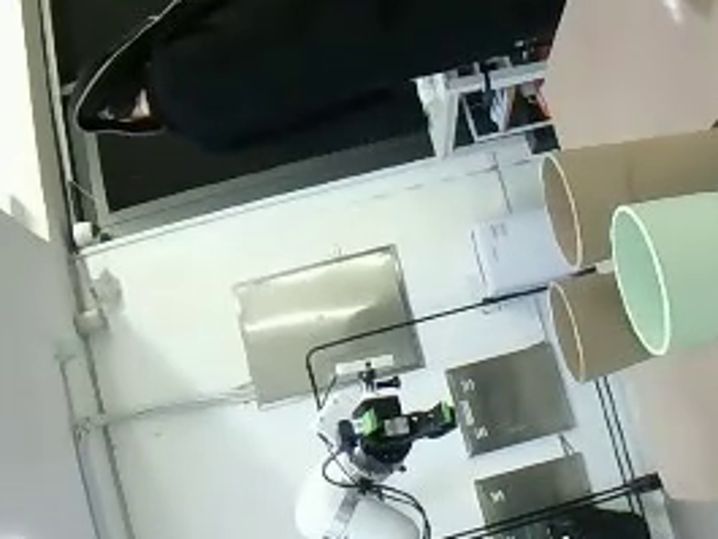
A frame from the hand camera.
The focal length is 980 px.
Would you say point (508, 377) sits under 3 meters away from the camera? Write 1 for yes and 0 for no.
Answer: 0
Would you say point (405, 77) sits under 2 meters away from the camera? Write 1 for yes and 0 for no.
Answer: 0
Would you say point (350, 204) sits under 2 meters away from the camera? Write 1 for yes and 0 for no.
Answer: 0
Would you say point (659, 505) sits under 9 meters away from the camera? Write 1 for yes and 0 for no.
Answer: 1
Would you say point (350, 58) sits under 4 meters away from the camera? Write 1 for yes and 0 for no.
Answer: 1
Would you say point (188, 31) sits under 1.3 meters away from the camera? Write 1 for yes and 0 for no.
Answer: 0
